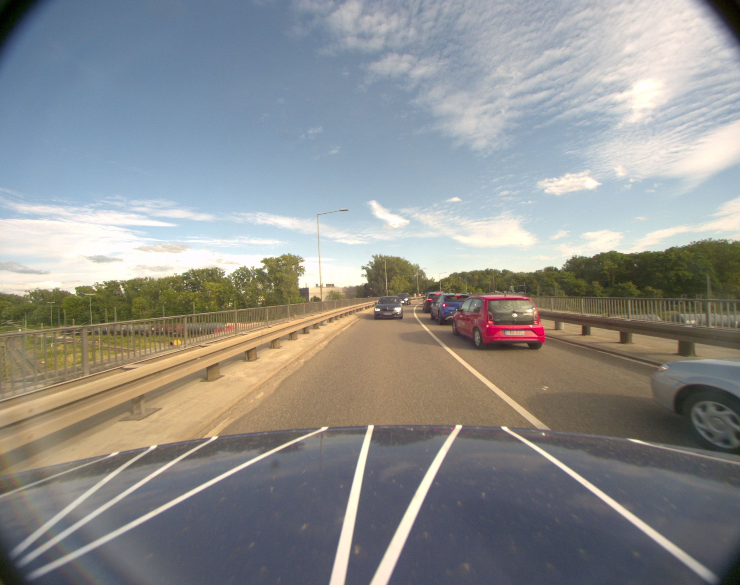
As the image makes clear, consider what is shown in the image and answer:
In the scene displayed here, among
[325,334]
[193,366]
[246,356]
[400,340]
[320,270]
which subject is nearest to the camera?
[193,366]

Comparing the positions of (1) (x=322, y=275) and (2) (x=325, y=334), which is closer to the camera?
(2) (x=325, y=334)

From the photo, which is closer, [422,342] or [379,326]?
[422,342]

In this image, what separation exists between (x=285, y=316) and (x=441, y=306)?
8291mm

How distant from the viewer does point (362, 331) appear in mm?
11653

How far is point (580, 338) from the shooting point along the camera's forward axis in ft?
27.2

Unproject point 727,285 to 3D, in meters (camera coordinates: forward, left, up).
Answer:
(77.08, -105.50, 3.00)

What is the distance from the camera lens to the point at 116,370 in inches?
217

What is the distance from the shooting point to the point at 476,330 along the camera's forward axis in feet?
22.8

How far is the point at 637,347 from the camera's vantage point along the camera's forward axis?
681cm

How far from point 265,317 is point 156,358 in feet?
16.5

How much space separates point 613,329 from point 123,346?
1178 centimetres

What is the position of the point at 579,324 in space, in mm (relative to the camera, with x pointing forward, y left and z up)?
(8003, -6420, -890)

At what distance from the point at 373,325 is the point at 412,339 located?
4.57 metres

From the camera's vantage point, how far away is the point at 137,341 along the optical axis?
607 cm

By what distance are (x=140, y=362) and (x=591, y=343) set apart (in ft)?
41.5

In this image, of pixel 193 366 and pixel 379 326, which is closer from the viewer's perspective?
pixel 193 366

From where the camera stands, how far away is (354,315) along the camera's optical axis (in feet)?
61.9

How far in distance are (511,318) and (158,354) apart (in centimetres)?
1015

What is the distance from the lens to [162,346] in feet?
22.1

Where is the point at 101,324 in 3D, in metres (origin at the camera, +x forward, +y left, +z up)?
(36.44, 37.89, -4.11)

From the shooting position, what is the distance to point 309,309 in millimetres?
18127

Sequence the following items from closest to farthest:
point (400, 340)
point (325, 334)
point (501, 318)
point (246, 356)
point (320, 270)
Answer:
point (246, 356)
point (501, 318)
point (400, 340)
point (325, 334)
point (320, 270)
